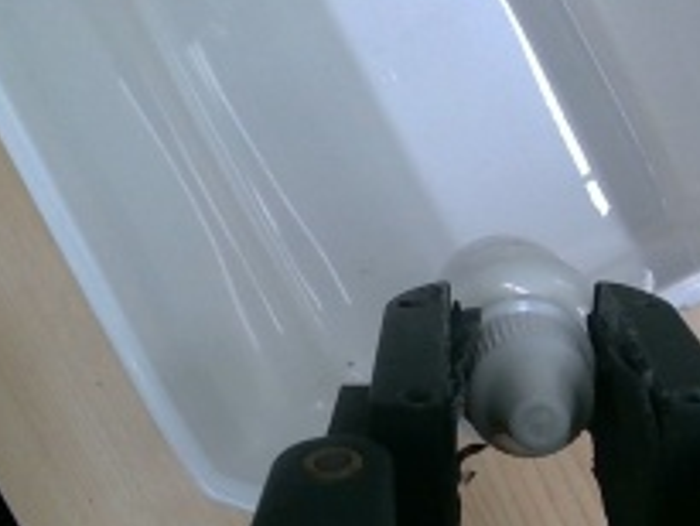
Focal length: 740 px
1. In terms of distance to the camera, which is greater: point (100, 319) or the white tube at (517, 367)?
point (100, 319)
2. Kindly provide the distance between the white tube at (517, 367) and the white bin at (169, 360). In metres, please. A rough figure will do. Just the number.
0.13
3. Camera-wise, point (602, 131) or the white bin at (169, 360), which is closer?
white bin at (169, 360)
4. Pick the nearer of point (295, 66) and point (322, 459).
point (322, 459)
